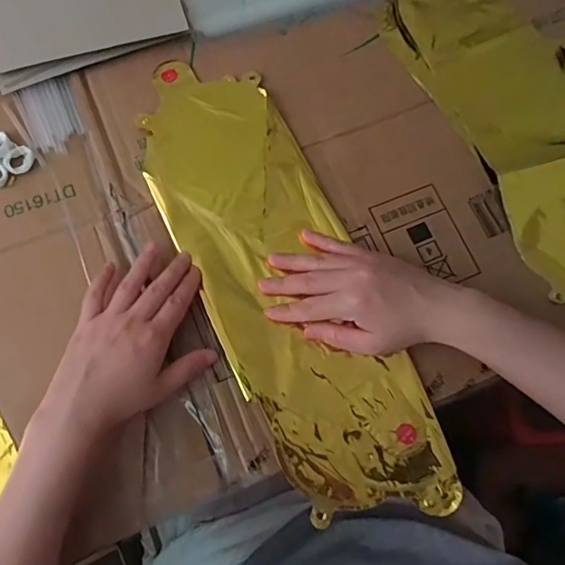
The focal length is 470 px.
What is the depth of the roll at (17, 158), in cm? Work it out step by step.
Edges: (30, 149), (8, 171)
Physical size ≈ 2.9 cm
Apparent size = sqrt((30 - 8)^2 + (171 - 149)^2) = 31 px
Distance from the camera = focal length * physical size / apparent size = 470 * 2.9 / 31 = 44.0 cm
